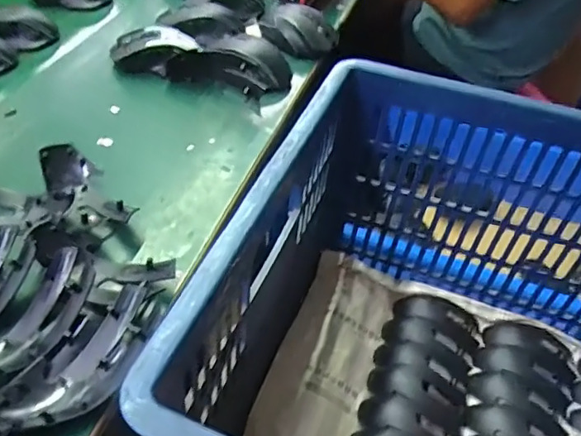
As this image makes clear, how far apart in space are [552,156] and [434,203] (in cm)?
13.8

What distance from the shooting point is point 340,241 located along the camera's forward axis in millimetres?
764

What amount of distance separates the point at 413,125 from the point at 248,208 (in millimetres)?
280

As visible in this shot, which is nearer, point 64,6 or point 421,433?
point 421,433

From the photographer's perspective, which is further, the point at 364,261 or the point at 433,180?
the point at 364,261

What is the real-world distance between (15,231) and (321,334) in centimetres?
41.9

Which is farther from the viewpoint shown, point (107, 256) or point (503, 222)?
point (503, 222)

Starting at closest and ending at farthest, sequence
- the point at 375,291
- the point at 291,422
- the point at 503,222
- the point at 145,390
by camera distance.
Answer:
the point at 145,390
the point at 291,422
the point at 503,222
the point at 375,291

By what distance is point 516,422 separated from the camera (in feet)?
2.056

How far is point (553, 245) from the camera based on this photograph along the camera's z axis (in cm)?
64.8

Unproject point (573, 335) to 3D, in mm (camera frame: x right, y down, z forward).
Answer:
(374, 157, 718)

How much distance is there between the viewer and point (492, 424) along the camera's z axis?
626mm

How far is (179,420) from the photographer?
0.282m

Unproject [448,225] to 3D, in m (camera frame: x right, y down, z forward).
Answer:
(0.197, 0.010, 0.672)

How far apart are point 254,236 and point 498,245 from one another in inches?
15.65

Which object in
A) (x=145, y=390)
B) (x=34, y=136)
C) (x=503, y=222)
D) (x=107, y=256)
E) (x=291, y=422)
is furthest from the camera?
(x=503, y=222)

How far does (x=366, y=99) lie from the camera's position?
0.598m

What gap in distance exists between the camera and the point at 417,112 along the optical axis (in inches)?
23.31

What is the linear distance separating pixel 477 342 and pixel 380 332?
13.0 centimetres

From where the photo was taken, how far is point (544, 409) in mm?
648

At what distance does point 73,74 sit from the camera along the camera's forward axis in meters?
0.598

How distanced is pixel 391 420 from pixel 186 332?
0.378m

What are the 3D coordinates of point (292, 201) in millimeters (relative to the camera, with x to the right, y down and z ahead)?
(1, -16, 508)
